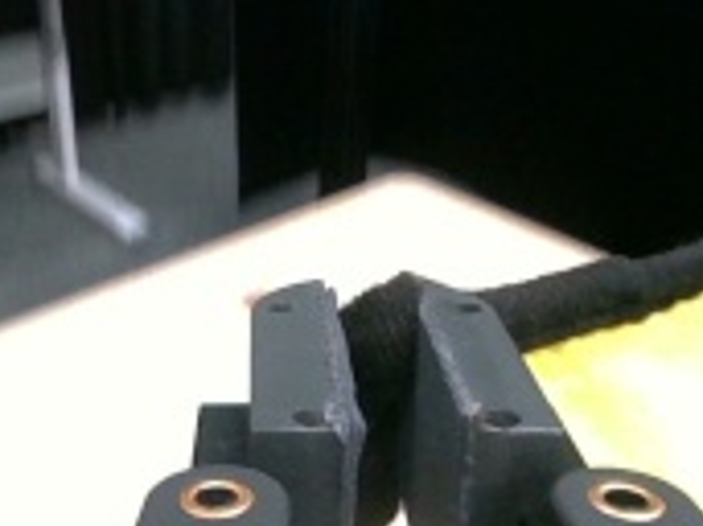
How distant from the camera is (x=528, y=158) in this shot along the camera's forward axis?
1547mm

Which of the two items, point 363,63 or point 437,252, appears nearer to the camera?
point 437,252

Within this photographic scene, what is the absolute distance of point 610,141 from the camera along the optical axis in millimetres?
1412

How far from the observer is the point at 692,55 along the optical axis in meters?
1.282

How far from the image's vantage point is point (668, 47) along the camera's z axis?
1.308 metres

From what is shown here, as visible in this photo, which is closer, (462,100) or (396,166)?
(462,100)

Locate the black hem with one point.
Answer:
(384, 314)

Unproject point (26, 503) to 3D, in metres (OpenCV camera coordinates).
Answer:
(-0.176, 0.130, 0.467)

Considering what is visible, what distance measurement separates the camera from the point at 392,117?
1791 millimetres

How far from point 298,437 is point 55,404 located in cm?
50.3

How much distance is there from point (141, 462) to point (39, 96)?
200.6cm

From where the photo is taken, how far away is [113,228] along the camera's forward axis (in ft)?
7.165

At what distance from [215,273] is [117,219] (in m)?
1.566

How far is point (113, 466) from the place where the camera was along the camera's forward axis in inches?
19.59

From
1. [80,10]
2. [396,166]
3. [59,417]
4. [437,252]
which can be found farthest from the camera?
[80,10]

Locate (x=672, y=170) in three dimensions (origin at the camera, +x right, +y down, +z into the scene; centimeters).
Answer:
(46.4, -13.3, 134.0)

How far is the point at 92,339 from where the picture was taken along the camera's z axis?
0.605 metres

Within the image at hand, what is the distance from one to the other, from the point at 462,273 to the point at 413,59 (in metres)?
1.076
